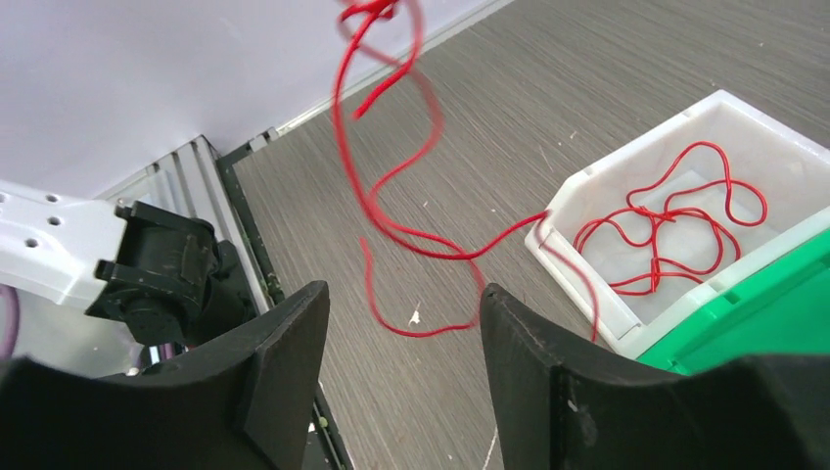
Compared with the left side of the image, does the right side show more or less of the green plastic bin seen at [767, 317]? More.
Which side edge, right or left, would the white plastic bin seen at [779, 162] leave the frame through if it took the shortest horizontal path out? Right.
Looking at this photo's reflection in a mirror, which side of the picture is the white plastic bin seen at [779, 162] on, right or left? Left.
